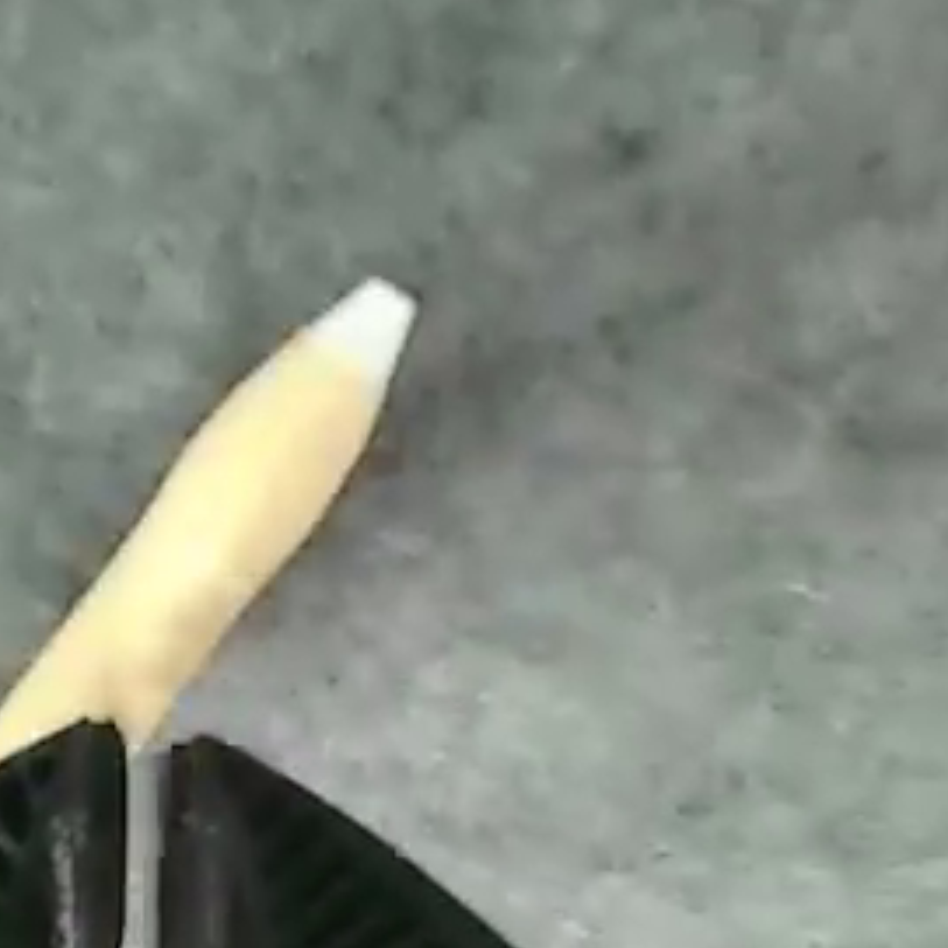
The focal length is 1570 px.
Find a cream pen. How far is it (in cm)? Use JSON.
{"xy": [232, 501], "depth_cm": 12.3}
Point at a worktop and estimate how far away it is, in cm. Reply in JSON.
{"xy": [862, 208], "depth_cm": 11.7}
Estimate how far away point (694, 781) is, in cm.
13.9
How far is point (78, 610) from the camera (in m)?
0.13
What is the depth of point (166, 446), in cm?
12.7
